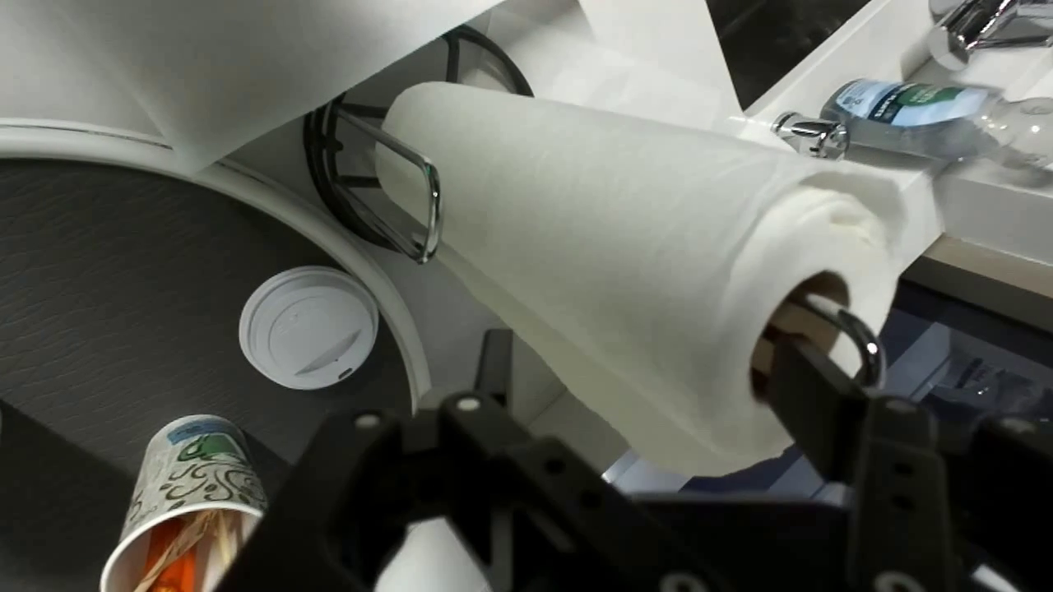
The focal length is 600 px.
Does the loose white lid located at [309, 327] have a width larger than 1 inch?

Yes.

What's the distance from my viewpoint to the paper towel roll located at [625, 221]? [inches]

7.7

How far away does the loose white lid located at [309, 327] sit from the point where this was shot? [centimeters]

40.9

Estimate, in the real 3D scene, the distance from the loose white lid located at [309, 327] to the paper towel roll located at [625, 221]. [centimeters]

28.4

